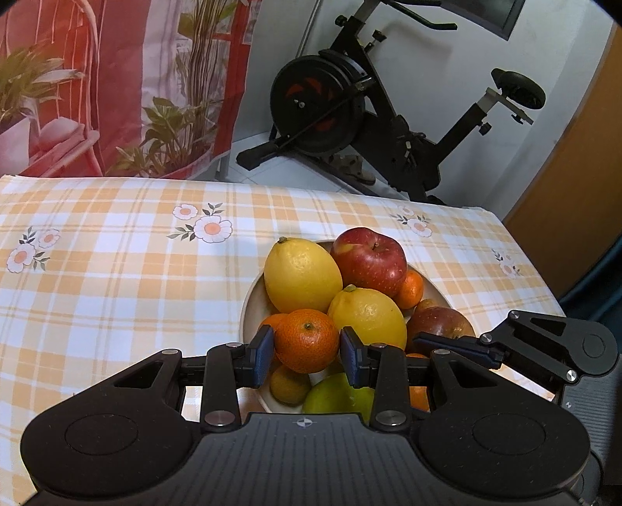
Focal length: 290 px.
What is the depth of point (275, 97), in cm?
118.9
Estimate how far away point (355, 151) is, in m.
1.295
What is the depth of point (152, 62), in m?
0.426
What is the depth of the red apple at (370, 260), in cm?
23.9
